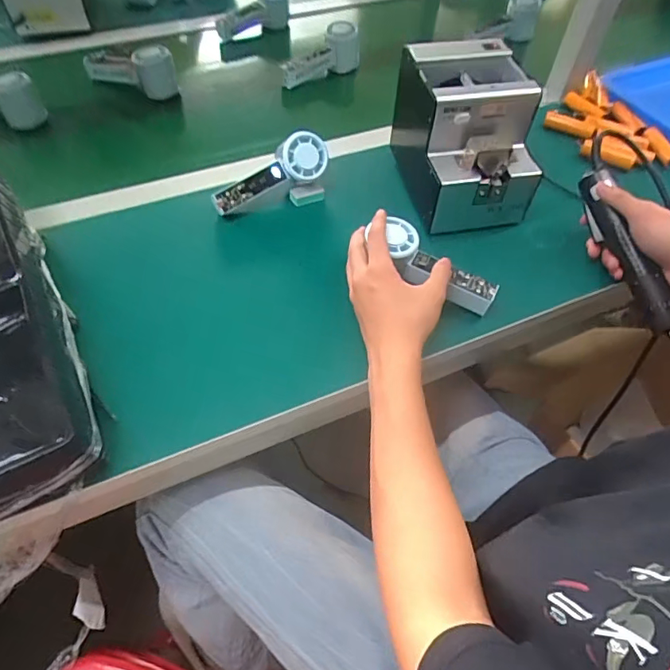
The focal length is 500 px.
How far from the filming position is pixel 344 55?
842 millimetres

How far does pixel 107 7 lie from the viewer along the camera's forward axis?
1.042 metres

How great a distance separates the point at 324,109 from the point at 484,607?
32.14 inches

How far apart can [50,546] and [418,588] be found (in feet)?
1.128

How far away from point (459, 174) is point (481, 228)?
0.090 metres

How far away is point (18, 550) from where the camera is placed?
444 mm

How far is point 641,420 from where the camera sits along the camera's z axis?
106.6 centimetres

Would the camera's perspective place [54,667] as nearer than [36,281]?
No

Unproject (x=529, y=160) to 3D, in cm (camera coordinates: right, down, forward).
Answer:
(22.6, -20.3, 58.3)

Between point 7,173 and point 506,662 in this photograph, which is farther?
point 7,173

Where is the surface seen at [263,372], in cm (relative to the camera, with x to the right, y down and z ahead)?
(-9.5, 4.9, 67.1)

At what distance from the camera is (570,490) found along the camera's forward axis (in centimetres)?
46.0

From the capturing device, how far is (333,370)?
0.670m

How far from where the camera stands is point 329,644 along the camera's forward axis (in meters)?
0.468

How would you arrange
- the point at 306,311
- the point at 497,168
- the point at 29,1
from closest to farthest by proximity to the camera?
the point at 497,168 < the point at 306,311 < the point at 29,1

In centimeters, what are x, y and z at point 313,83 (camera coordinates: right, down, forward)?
(-3.7, -42.1, 84.0)

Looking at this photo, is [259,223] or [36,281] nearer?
[36,281]

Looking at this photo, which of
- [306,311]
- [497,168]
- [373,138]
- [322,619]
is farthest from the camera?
[373,138]

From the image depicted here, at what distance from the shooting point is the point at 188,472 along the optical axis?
0.481 meters

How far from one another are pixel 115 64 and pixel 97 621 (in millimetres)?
780

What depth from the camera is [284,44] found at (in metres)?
0.997

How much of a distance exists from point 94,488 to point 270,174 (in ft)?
1.307

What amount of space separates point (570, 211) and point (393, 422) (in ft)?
1.368
